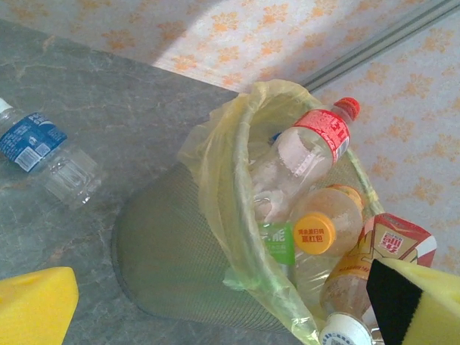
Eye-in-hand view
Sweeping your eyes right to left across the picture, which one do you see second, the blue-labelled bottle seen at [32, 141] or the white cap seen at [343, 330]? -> The blue-labelled bottle
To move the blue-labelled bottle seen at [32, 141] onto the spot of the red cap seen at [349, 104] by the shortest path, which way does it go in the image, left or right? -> Right
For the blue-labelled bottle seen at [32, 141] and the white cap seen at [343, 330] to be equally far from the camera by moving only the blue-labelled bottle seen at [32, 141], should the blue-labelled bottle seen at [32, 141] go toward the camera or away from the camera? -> Toward the camera
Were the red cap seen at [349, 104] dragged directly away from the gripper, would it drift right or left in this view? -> Right
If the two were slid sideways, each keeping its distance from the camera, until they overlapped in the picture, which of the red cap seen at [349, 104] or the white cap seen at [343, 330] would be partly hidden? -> The red cap
